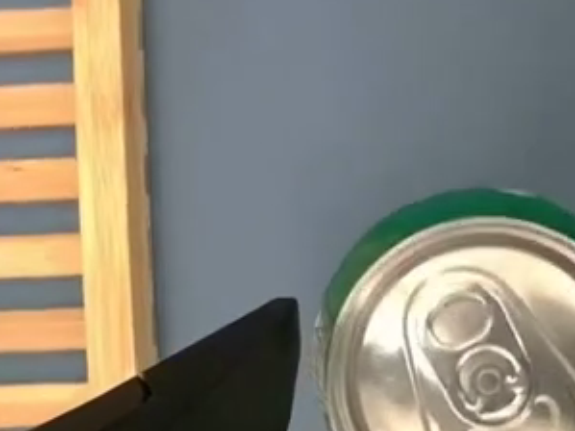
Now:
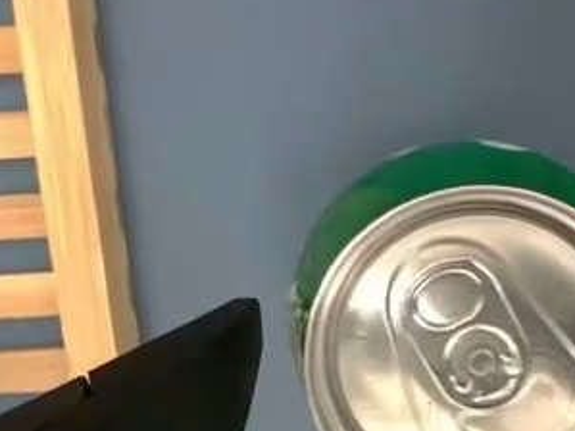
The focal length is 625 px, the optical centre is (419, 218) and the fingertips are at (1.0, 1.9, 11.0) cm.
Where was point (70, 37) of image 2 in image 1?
[123, 167]
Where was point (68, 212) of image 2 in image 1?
[107, 325]
